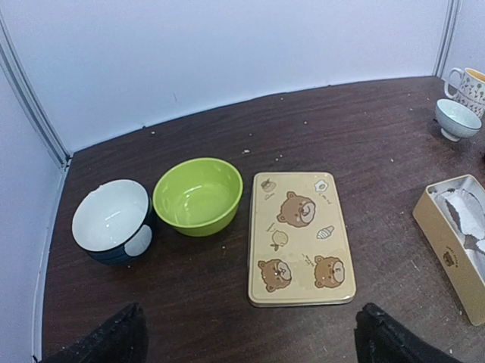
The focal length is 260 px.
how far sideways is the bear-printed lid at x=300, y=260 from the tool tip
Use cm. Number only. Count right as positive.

5.4

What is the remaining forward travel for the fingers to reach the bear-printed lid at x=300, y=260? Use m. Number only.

0.156

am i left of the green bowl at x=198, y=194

No.

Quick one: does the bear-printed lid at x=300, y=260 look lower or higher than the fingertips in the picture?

Higher.

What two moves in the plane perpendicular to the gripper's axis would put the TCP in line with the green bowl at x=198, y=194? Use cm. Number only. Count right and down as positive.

(-7.5, 6.4)

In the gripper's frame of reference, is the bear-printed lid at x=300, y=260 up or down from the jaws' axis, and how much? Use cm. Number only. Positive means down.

9.9

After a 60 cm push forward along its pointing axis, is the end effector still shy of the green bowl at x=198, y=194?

No.

